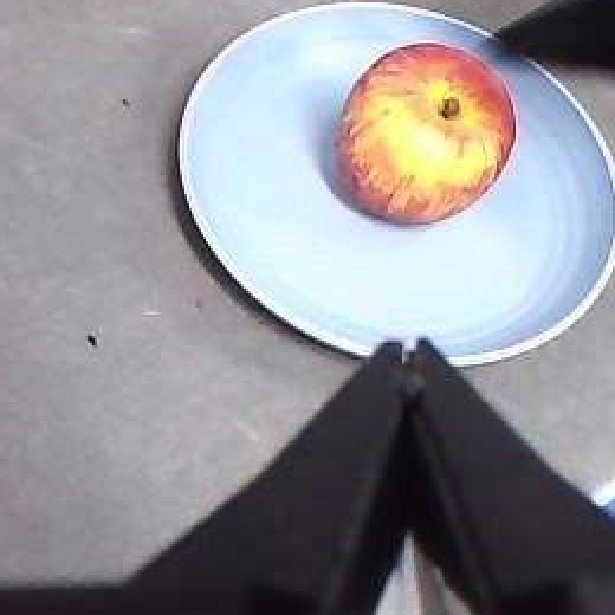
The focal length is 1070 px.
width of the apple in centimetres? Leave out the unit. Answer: 7.3
